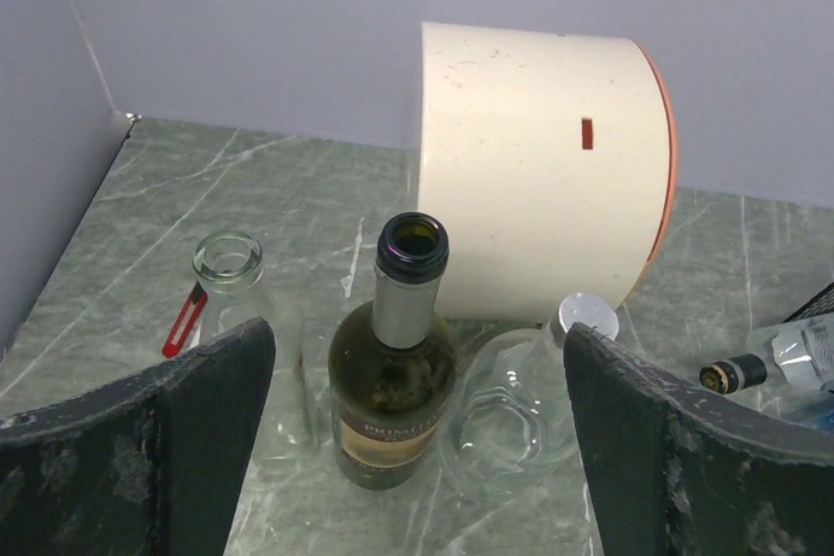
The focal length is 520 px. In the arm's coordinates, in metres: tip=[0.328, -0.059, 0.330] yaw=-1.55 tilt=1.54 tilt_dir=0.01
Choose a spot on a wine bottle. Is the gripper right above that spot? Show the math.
Wine bottle: at (392, 363)
Spot straight below the gripper: (366, 538)
Gap right in the image ≈ 0.000 m
Gap up in the image ≈ 0.045 m
Image right, in the arm's axes = (cos(yaw), sin(yaw)) = (cos(-1.55), sin(-1.55)) = (0.021, -1.000)
Image up, in the arm's axes = (-sin(yaw), cos(yaw)) = (1.000, 0.021)
Move = gap right × image right + gap up × image up = 0.000 × (0.021, -1.000) + 0.045 × (1.000, 0.021) = (0.045, 0.001) m
Target = tip + move = (0.328, -0.059) + (0.045, 0.001) = (0.373, -0.058) m
Length of the move = √(0.045² + 0.001²) = 0.045 m
Lined up (within 0.02 m)? 0.045 ≥ 0.02, so no
